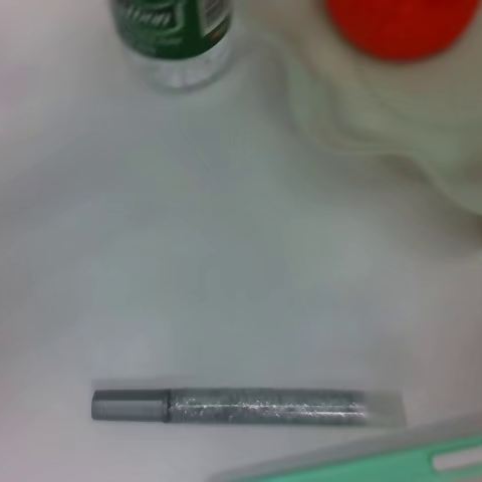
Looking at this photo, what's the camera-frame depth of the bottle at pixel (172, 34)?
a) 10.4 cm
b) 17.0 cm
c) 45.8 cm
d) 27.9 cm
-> d
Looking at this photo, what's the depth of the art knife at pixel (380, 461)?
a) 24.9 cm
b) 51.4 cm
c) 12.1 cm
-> a
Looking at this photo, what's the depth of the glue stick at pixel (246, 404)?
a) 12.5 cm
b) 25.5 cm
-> b
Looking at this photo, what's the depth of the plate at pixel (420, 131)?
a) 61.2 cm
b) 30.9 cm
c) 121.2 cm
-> b
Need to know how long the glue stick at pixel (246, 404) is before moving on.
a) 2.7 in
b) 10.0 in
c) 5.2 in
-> c
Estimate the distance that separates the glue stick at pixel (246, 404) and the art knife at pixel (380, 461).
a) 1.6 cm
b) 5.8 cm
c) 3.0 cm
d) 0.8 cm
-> b
